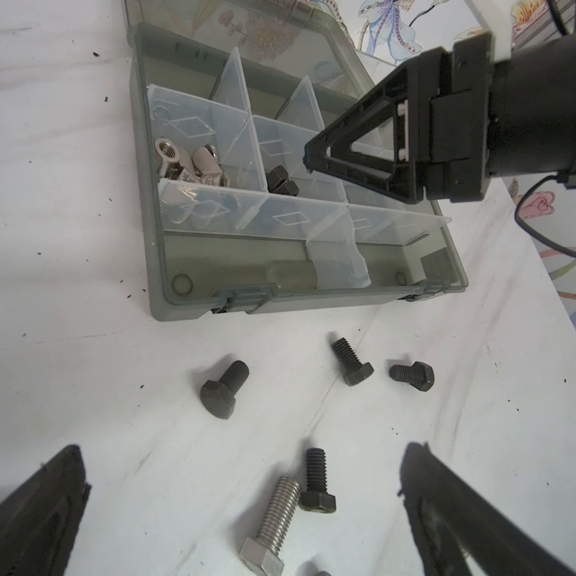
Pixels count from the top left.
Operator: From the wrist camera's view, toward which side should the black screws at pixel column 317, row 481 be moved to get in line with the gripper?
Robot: left
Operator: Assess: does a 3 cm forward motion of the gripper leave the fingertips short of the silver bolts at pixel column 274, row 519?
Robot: Yes.
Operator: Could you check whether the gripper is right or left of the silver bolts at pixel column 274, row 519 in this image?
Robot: left
